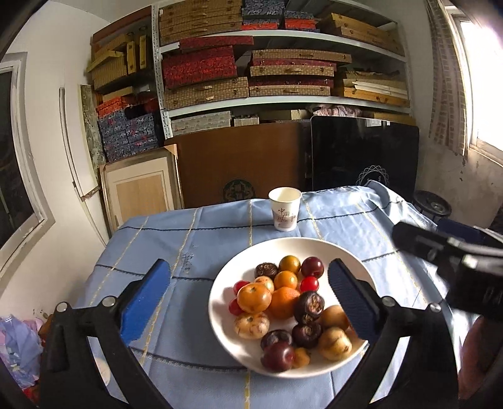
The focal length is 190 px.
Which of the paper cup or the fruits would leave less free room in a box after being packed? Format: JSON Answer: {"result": "the paper cup"}
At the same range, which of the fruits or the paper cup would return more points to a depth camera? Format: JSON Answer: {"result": "the paper cup"}
